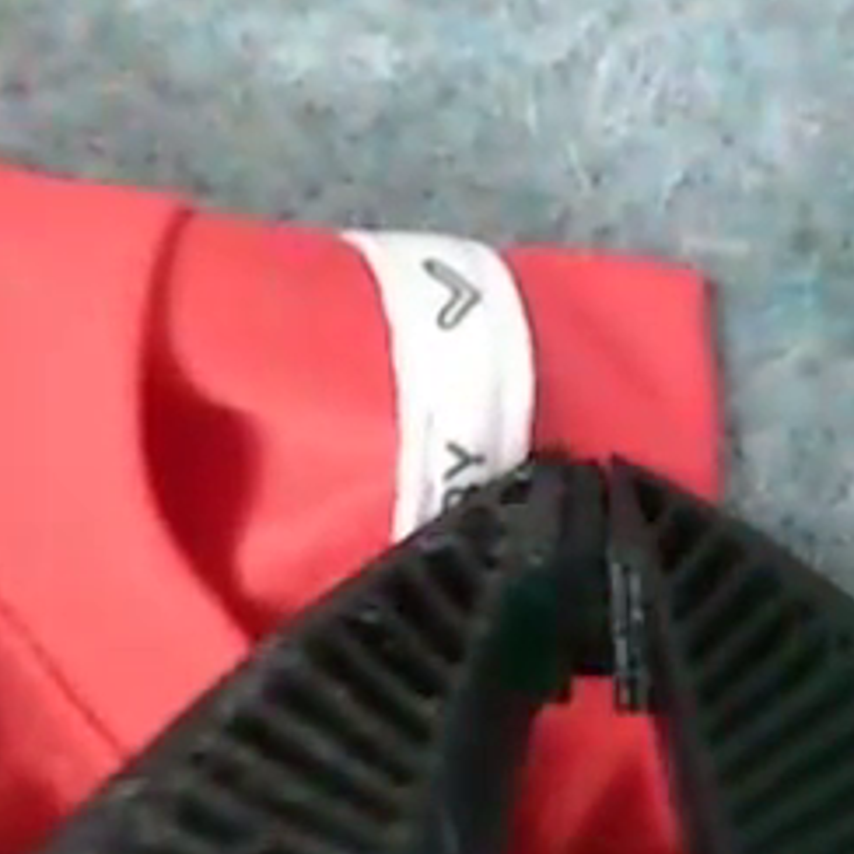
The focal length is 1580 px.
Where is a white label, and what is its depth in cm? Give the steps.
Position in the image: (453, 372)
Opposite edges: (429, 233), (469, 485)
Apparent size = sqrt((469 - 429)^2 + (485 - 233)^2) = 255 px
Physical size ≈ 2.0 cm
Depth = focal length * physical size / apparent size = 1580 * 2.0 / 255 = 12.4 cm
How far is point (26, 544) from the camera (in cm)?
12.3
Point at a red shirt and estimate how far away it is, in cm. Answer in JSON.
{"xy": [8, 393], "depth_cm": 12.1}
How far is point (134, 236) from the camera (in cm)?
11.9
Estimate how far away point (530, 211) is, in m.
0.125
